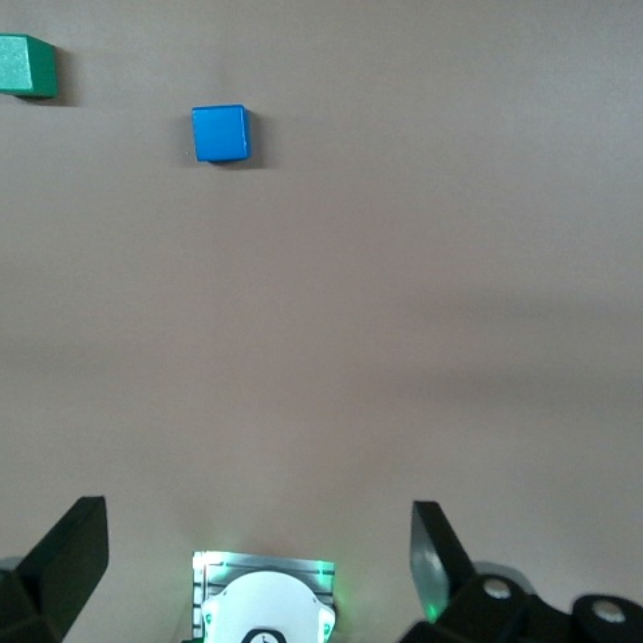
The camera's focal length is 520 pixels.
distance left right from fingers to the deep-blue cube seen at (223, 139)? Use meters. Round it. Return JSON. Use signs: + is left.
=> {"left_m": 0.06}
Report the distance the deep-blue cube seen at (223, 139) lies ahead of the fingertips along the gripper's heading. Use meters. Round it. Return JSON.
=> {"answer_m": 0.37}
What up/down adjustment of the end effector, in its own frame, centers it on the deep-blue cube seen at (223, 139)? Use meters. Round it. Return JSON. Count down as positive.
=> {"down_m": -0.20}
